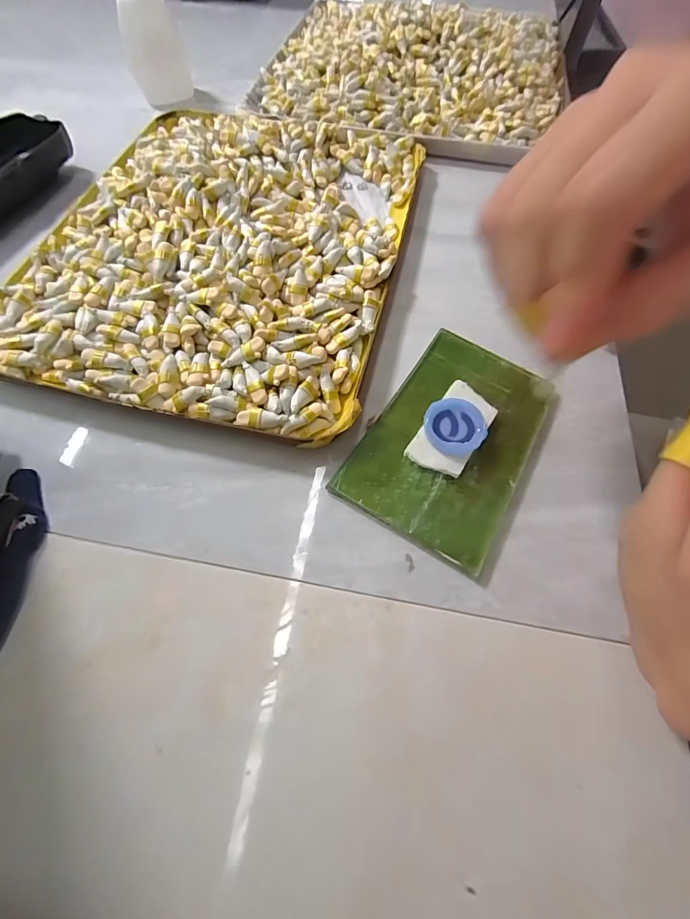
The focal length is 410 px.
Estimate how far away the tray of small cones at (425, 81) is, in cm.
33.7
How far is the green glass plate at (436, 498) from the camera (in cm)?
18.7
